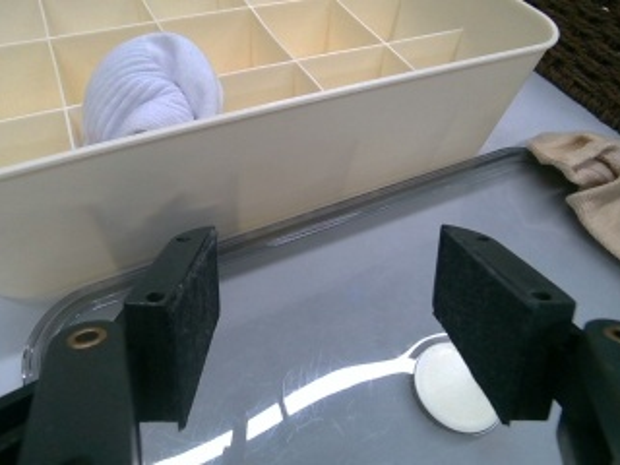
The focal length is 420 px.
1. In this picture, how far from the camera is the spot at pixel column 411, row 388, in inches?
about 6.7 inches
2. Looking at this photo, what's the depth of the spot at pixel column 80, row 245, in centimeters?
about 15.8 centimeters
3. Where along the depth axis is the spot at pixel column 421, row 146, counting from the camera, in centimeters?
about 21.9 centimeters
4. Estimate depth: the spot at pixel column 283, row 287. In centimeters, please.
about 19.3 centimeters
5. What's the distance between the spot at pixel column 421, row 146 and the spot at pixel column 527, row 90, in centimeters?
about 15.4 centimeters
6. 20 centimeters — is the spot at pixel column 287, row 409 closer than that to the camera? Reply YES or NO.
YES
